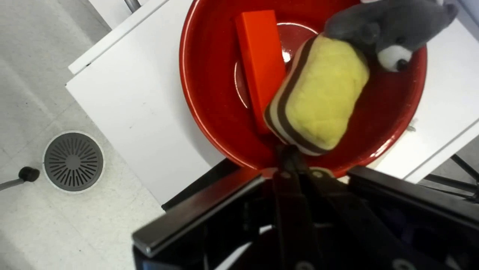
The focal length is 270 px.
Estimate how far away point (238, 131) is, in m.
0.210
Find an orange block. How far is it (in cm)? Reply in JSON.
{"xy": [258, 35], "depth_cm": 20.7}
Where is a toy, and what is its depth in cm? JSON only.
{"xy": [388, 26], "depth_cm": 16.4}
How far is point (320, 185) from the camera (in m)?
0.121
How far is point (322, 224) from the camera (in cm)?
10.4
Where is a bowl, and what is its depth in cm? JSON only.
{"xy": [213, 83], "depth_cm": 21.0}
